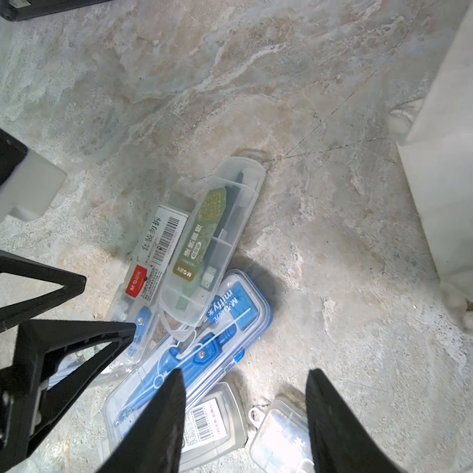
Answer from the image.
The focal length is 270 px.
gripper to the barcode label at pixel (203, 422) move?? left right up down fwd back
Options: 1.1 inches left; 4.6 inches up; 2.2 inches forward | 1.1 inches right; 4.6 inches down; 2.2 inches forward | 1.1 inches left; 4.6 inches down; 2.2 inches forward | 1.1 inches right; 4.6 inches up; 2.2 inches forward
1.1 inches left; 4.6 inches down; 2.2 inches forward
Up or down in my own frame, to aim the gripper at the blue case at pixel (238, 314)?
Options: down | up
down
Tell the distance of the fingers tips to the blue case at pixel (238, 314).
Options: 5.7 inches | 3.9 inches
3.9 inches
